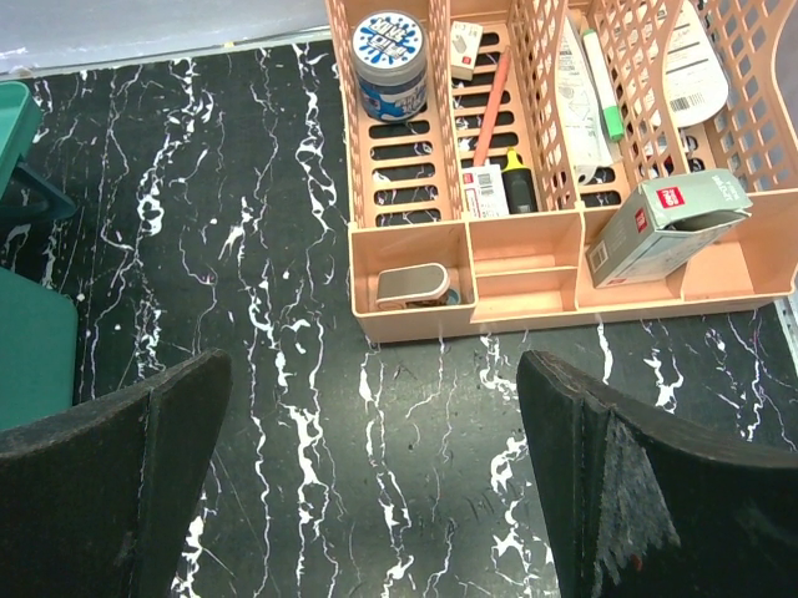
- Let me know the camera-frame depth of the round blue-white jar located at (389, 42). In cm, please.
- Maybe 40.7 centimeters.
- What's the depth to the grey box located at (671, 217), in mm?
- It's roughly 277 millimeters from the lens.
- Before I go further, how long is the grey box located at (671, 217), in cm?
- My estimate is 11.7 centimeters.
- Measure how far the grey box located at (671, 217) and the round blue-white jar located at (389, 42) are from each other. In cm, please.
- Just about 26.9 centimeters.
